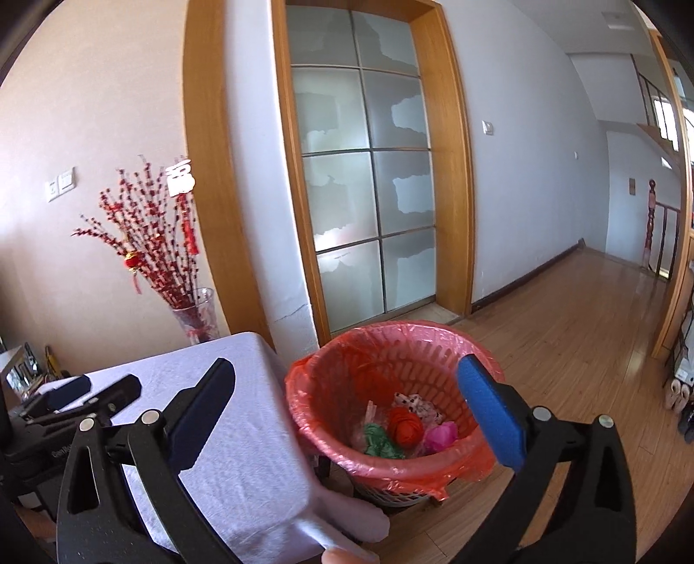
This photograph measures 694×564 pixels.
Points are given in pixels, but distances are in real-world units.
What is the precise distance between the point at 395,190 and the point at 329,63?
0.83 metres

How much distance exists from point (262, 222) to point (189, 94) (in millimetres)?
586

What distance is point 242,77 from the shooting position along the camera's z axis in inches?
28.48

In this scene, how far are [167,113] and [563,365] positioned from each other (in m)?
2.13

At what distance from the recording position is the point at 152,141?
0.67 meters

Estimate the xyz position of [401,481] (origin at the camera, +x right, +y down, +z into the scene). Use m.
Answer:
(0.059, 0.213, 0.223)

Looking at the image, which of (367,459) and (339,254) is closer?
(367,459)

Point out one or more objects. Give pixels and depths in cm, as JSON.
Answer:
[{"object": "bin", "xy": [391, 373], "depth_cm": 47.6}, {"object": "wooden floor", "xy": [564, 330], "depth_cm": 129.3}]

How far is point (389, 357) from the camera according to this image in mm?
468

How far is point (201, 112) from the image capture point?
0.70 m

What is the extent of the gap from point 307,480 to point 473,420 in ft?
0.87

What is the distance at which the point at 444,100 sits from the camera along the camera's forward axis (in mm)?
1204

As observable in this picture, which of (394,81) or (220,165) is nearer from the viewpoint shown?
(220,165)

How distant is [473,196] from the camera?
1.36 meters

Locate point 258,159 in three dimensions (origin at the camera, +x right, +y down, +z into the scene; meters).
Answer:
(-0.320, -0.449, 0.866)

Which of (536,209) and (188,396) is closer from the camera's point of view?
(188,396)

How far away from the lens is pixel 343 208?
1.39 metres

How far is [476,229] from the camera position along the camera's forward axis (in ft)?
4.80
